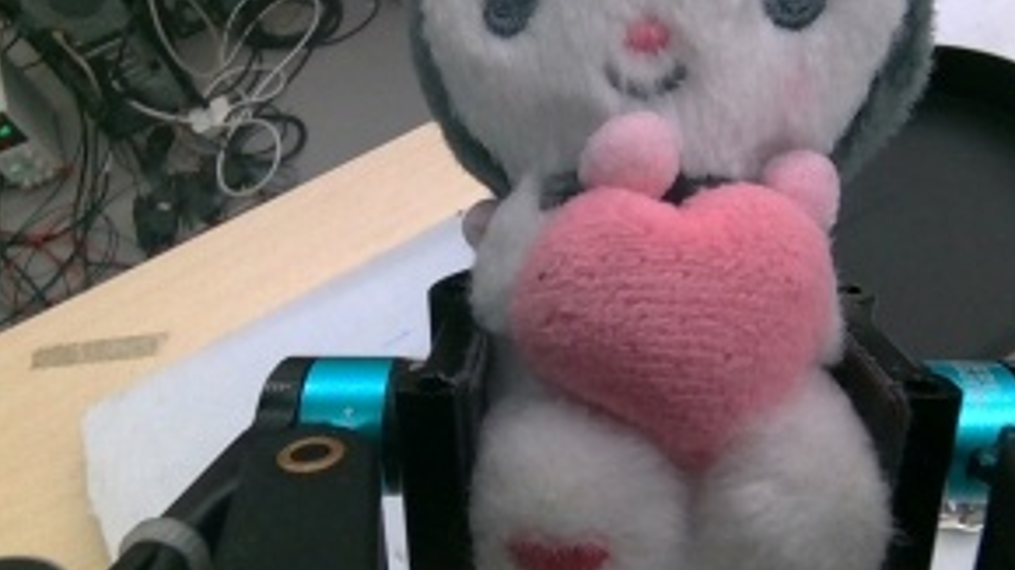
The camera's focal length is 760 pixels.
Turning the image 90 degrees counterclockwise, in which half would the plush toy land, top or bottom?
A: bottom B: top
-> B
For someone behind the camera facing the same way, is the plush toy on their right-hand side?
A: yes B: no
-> A
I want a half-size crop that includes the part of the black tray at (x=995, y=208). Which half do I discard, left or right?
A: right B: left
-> B
